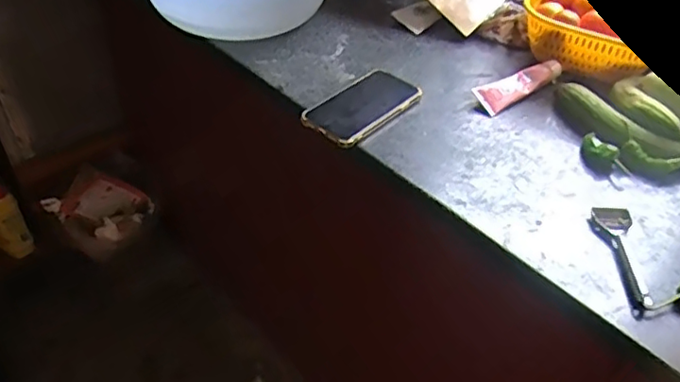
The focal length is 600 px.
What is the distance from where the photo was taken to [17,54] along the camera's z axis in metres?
1.16

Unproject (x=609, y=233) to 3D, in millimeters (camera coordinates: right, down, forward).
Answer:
(271, 42, 604)

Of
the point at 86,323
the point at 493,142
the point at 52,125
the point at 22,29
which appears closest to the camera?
the point at 493,142

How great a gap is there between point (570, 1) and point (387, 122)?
0.35 m

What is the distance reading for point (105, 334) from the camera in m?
1.43

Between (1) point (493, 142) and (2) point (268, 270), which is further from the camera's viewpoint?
(2) point (268, 270)

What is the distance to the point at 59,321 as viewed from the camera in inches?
55.85

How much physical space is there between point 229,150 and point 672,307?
45.56 inches

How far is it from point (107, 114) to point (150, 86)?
0.11m

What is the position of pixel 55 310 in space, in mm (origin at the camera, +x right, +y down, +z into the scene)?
(-672, 282, 1419)

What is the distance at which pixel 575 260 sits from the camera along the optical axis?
57.6 cm

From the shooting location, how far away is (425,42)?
0.85m

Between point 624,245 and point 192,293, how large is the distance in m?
1.11

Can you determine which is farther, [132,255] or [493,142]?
[132,255]

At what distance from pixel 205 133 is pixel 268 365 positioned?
58.1 centimetres

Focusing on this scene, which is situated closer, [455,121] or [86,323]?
[455,121]

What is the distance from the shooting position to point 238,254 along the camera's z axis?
150.9 centimetres

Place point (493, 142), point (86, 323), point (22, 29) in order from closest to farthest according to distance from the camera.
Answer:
point (493, 142)
point (22, 29)
point (86, 323)

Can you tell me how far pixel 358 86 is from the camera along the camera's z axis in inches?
29.83

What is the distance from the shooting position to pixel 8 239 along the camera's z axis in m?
1.37

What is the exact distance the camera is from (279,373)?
1385 millimetres

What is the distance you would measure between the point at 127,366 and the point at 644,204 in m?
1.20

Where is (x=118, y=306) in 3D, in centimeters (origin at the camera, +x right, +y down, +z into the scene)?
(-53.5, 28.0, 145.3)
